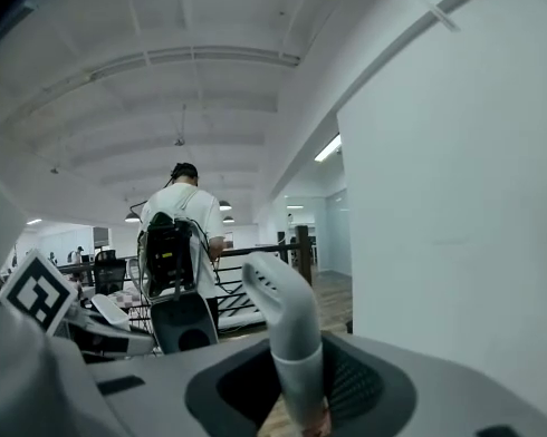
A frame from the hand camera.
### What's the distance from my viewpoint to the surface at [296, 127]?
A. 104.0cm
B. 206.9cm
B. 206.9cm

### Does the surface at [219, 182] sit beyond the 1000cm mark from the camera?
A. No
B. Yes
A. No

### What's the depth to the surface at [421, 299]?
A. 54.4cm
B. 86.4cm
A. 54.4cm

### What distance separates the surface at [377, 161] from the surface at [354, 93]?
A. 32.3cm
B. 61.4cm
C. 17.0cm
B. 61.4cm

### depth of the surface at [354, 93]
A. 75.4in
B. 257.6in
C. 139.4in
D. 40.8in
D. 40.8in

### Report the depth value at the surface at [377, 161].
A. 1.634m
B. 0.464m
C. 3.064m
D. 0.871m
D. 0.871m

